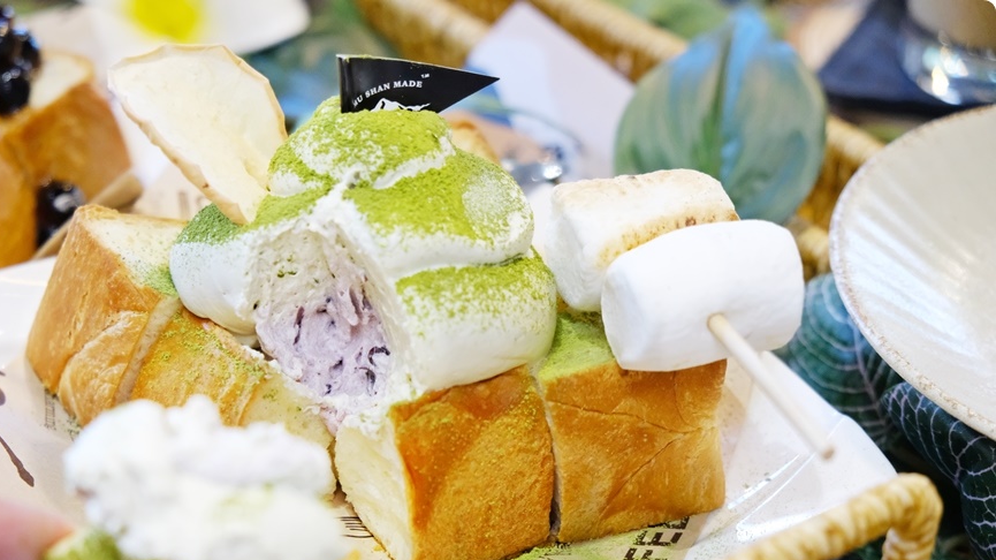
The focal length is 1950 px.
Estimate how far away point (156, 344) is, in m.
0.44
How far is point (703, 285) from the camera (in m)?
0.39
